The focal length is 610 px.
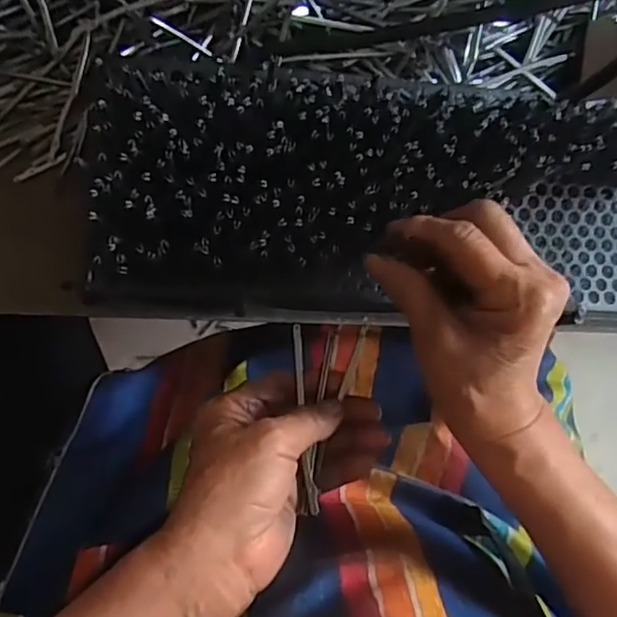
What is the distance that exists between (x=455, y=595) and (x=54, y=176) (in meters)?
0.371

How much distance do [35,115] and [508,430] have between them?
0.375 meters

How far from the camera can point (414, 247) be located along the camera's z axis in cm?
30.3

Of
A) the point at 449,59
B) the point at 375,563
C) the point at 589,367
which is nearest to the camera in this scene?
the point at 375,563

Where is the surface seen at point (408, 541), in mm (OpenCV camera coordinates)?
(59, 137, 361)

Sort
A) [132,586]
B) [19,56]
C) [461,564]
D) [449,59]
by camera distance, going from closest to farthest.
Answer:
[132,586] < [461,564] < [19,56] < [449,59]

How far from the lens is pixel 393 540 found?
1.178 feet

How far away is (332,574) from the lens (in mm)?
316

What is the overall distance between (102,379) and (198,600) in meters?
0.257

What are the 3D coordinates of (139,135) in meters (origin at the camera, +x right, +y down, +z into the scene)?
(-0.090, -0.093, 0.329)

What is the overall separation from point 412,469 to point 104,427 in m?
0.232

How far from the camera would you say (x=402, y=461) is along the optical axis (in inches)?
18.03

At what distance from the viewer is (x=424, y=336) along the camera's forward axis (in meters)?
0.301

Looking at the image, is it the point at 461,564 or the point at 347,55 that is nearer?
the point at 461,564

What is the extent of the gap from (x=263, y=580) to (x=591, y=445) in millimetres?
903

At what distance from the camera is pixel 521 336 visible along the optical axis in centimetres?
28.0

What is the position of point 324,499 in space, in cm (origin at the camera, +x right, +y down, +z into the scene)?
(1.1, 13.0, 41.9)

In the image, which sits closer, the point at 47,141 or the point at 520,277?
the point at 520,277

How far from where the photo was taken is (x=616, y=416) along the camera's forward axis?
3.416 ft

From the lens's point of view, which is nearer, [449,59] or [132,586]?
[132,586]

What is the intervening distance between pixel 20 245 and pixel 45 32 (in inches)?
5.71

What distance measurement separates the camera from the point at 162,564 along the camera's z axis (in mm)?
269

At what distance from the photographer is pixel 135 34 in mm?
406
